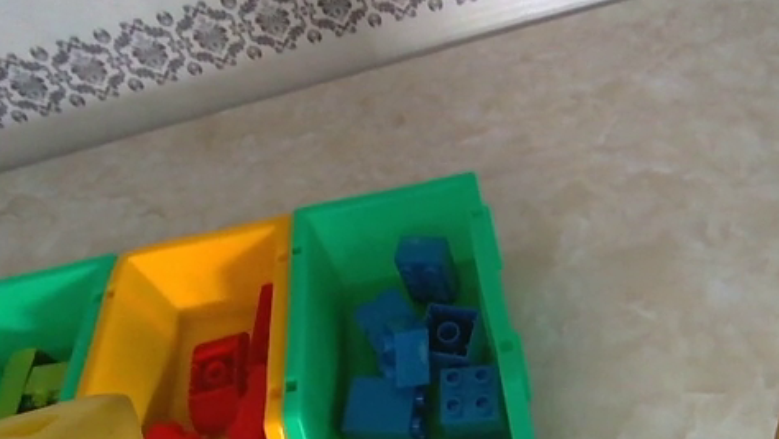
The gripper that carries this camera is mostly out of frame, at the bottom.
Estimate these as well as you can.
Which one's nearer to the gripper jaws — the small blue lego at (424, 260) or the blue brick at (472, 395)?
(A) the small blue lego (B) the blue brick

B

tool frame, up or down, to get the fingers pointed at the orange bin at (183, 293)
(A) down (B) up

A

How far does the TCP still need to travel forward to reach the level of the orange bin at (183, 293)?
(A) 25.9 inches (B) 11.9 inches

B

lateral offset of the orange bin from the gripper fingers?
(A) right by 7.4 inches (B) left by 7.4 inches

B

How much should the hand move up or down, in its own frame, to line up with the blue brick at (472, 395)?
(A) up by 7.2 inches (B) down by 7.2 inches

B

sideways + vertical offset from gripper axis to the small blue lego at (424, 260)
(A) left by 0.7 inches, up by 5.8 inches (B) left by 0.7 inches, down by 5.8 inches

B

